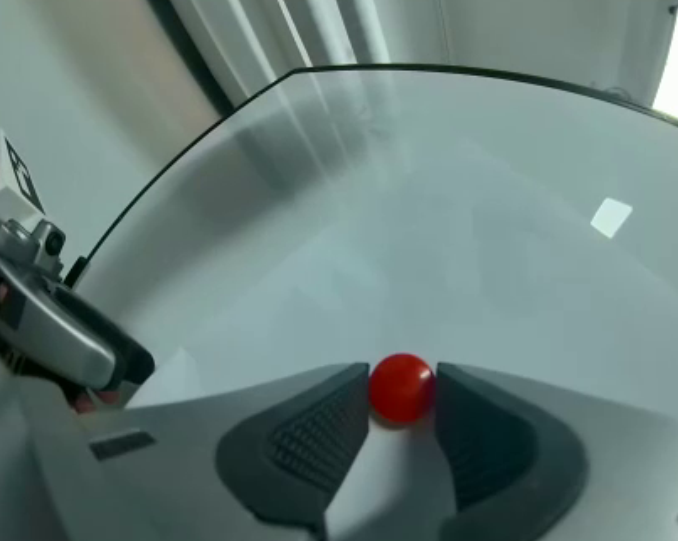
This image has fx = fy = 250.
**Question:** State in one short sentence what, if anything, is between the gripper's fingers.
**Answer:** A round red ball is between the gripper's two dark fingers.

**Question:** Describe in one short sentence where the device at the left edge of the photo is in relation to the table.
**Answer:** The silver and black device is next to the left edge of the table.

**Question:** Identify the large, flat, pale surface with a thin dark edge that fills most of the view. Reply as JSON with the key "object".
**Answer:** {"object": "table"}

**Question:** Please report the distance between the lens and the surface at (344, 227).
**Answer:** 17.2cm or so.

